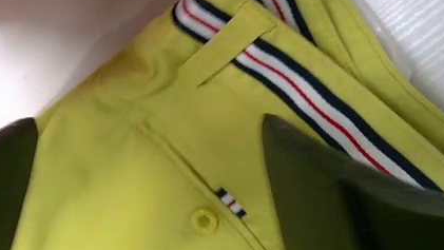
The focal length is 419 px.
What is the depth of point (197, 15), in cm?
19.8
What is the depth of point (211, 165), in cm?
22.2
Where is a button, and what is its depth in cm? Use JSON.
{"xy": [204, 219], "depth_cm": 23.2}
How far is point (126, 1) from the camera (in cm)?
25.7
